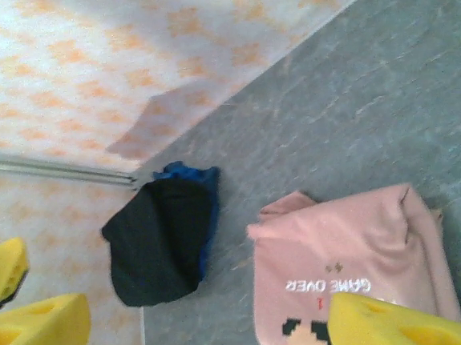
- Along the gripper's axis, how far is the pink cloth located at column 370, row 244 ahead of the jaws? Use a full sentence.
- Measured along the approach axis, the fingertips are short of the pink cloth by 192 millimetres.
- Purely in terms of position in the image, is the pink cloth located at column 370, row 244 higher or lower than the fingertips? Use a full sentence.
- The pink cloth located at column 370, row 244 is higher in the image.
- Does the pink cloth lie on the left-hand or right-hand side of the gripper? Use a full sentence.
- Relative to the end effector, the pink cloth falls on the right.
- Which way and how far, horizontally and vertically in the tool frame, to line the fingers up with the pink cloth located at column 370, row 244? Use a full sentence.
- The alignment correction needed for the pink cloth located at column 370, row 244 in the tool frame is 165 millimetres right and 116 millimetres down.
